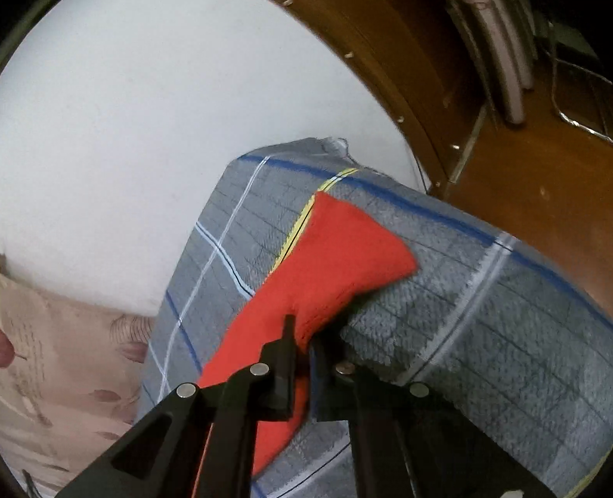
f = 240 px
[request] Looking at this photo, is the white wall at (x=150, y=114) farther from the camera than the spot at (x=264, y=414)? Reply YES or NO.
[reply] YES
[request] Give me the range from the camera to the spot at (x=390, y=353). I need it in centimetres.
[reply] 8.7 centimetres
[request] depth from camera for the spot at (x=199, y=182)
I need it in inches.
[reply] 11.7 inches
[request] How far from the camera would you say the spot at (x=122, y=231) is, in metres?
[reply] 0.258 metres
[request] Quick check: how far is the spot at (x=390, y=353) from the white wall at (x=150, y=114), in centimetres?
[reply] 34.3 centimetres
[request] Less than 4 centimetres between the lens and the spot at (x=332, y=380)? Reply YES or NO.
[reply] NO
